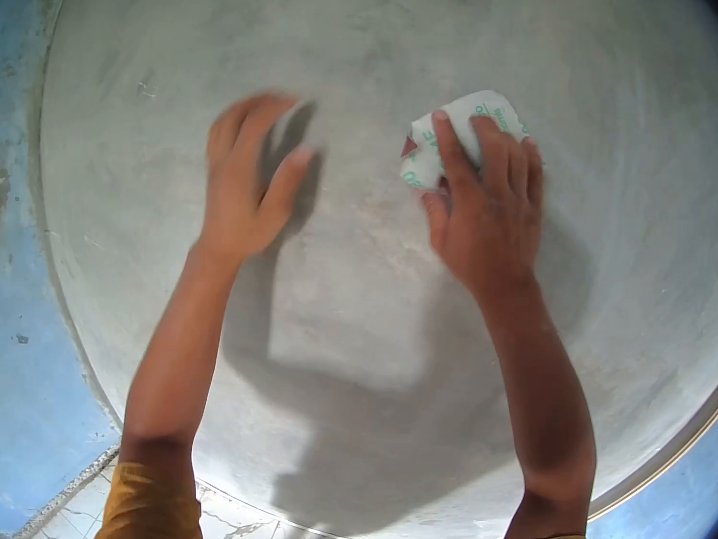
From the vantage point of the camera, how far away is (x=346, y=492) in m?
0.634

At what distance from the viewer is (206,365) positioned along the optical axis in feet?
0.897

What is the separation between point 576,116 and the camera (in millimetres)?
204

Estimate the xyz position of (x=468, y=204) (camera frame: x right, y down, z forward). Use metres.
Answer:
(0.089, -0.052, 0.223)

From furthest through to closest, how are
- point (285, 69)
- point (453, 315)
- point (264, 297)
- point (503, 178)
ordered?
point (264, 297) > point (453, 315) > point (285, 69) > point (503, 178)

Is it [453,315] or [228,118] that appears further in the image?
[453,315]

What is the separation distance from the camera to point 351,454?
1.676ft

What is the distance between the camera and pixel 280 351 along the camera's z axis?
413 millimetres

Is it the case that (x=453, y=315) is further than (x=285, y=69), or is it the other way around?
(x=453, y=315)

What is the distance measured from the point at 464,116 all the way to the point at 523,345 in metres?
0.208

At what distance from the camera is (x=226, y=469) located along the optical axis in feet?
2.595

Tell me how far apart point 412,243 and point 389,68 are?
6.92 inches

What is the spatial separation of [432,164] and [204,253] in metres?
0.219

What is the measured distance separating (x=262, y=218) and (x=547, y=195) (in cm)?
27.4

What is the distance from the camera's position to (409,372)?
37.9cm

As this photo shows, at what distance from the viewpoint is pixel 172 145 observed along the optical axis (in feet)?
0.985

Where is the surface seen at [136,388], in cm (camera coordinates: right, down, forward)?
(-23.3, 12.9, 22.9)

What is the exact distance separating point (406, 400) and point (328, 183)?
319mm

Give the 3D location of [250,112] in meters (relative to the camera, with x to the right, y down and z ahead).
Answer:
(-0.088, -0.130, 0.208)

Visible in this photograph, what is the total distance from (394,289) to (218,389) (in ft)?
1.418

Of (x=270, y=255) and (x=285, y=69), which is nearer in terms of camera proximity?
(x=285, y=69)

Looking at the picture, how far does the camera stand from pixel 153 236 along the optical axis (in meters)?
0.369

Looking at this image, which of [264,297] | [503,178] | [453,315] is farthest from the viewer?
[264,297]
